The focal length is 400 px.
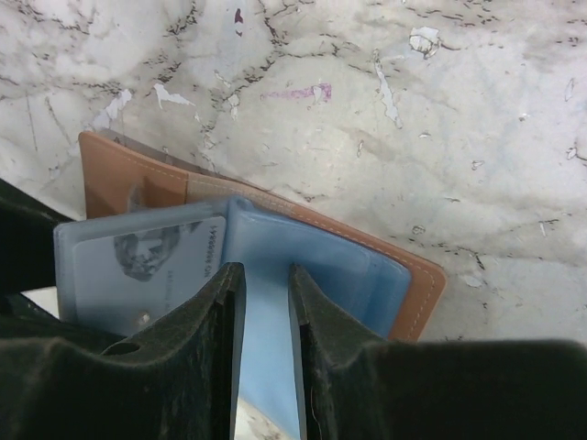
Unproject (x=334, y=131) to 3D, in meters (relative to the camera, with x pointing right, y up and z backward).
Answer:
(0.013, 0.029, -0.131)

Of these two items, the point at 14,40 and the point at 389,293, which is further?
the point at 14,40

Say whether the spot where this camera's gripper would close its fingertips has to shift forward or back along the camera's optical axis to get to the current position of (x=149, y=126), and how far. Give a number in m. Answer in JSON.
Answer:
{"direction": "forward", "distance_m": 0.019}

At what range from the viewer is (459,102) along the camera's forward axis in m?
0.11

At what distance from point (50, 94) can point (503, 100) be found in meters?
0.20

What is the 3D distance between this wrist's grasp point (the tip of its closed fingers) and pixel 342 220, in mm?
35

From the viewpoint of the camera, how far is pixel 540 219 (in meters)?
0.11

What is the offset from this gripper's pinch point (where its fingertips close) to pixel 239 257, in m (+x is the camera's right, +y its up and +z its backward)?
(-0.011, 0.005, -0.009)

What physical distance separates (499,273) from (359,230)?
0.04 metres

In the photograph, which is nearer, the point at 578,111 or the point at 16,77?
the point at 578,111

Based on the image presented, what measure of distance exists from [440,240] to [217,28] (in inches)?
4.10

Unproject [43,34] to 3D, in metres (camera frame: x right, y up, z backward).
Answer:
(-0.115, 0.085, -0.178)

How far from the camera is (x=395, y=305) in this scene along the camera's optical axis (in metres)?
0.14

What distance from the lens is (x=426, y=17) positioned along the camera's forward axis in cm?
10.9

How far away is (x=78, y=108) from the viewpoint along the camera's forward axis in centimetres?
18.4

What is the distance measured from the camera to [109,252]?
0.434 feet

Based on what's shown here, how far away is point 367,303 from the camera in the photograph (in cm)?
14.3

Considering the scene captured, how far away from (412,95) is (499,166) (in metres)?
0.03

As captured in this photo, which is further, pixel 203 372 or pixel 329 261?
pixel 329 261

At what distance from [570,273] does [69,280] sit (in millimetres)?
153

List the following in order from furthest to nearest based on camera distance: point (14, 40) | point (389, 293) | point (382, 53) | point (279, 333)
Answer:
point (14, 40) > point (279, 333) > point (389, 293) > point (382, 53)

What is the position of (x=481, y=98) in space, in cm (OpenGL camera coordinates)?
(5.1, 3.3, -11.0)

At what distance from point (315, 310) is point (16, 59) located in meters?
0.20

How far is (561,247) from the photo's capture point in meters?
0.11

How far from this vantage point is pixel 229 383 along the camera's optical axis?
0.350 ft

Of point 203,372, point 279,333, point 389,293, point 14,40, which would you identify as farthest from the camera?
point 14,40

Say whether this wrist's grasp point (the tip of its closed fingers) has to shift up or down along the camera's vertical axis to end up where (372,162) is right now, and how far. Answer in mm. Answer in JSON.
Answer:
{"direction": "up", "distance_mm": 38}
